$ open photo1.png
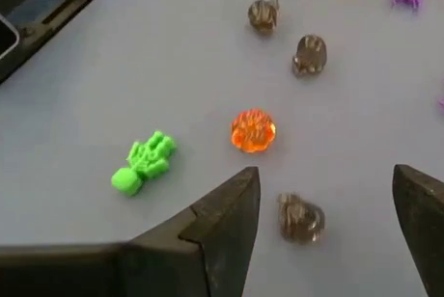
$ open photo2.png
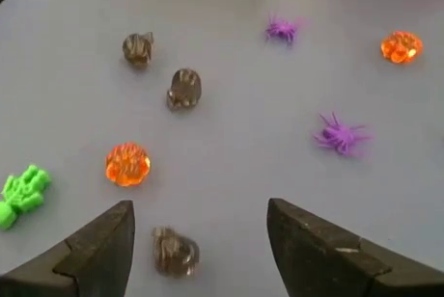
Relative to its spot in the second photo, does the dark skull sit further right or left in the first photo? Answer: right
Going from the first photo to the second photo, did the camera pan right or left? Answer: right
